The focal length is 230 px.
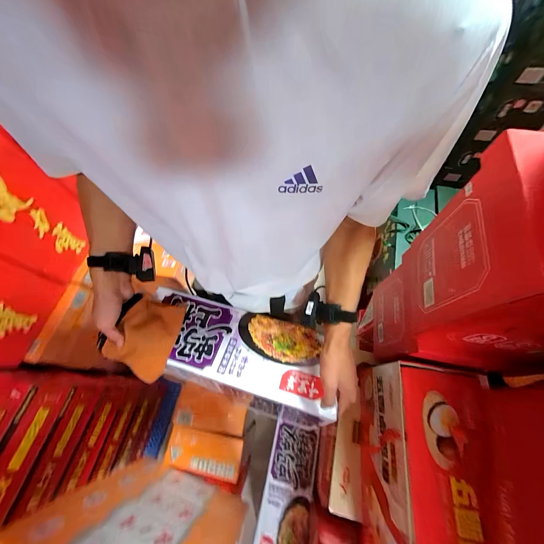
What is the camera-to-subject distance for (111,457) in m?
0.905

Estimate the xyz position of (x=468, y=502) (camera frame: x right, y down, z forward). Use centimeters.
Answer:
(32.4, 37.9, 37.7)

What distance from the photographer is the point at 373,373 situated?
601 mm

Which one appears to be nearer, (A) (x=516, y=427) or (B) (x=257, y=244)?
(B) (x=257, y=244)

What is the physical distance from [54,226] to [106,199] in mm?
565

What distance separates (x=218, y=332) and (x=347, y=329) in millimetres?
293

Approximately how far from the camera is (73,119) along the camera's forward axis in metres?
0.220

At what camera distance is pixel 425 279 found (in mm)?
416

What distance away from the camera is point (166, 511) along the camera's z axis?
23.21 inches

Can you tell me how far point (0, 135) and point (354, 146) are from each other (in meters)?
0.938

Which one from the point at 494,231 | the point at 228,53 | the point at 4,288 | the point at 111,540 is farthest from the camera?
the point at 4,288

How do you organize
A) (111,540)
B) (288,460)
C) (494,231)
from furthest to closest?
(288,460) → (111,540) → (494,231)

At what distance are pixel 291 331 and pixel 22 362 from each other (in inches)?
34.72

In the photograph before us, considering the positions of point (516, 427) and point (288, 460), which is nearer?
point (516, 427)

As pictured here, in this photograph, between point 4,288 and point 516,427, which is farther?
point 4,288

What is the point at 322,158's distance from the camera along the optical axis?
21.7cm

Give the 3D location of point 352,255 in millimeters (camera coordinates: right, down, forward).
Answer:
(139, -28, 396)

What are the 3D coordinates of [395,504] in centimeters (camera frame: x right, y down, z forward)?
(22.2, 41.8, 41.3)

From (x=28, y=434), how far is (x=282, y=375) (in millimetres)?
701

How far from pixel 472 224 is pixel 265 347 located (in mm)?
426

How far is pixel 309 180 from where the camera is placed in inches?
9.30

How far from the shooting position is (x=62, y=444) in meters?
0.702

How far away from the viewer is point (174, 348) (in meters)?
0.509
